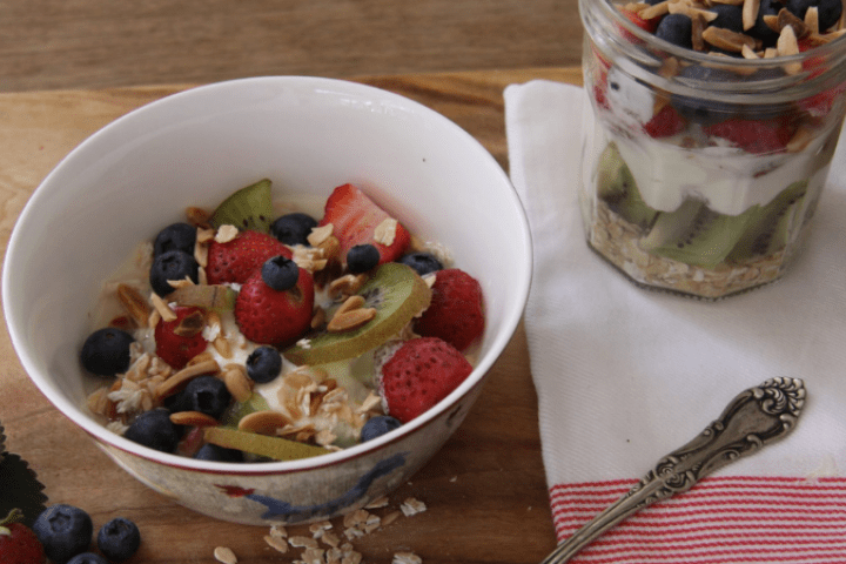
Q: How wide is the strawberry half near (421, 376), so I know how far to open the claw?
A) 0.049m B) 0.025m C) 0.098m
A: B
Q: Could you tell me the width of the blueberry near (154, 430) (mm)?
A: 14mm
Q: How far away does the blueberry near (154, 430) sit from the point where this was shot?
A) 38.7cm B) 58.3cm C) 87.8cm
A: A
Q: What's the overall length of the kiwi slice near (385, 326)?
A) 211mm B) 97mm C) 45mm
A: C
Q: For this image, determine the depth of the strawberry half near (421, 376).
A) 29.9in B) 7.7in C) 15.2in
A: C
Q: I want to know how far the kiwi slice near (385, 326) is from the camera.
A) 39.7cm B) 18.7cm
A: A
